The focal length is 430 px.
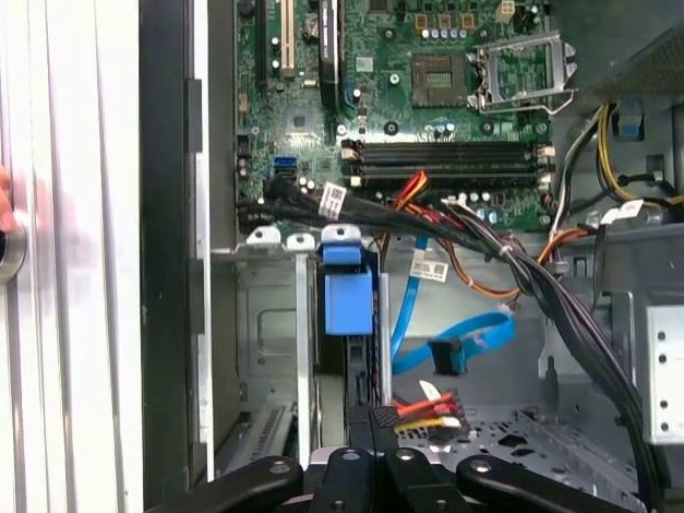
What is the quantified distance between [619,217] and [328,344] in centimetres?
19.4

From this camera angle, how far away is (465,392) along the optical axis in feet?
1.142

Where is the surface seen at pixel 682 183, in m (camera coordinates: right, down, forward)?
(0.275, -0.059, 0.346)

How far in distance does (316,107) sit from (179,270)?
0.686 feet

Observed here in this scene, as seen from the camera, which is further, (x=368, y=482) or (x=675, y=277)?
(x=675, y=277)

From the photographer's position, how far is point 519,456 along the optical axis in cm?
27.6

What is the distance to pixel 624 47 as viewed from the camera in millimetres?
263

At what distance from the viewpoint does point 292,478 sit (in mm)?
105

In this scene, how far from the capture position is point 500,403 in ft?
1.139

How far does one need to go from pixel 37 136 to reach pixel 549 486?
1.370 ft

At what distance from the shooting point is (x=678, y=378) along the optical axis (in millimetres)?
190

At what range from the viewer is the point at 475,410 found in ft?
1.135

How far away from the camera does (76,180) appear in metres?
0.352

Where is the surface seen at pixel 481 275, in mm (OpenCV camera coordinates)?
(112, 15, 347)

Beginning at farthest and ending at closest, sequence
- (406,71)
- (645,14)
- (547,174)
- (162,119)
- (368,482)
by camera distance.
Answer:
(406,71) > (547,174) > (645,14) > (162,119) > (368,482)

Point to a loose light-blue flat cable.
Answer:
(455, 347)

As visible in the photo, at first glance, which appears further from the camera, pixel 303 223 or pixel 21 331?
pixel 21 331

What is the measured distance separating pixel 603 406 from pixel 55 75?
48.5 cm
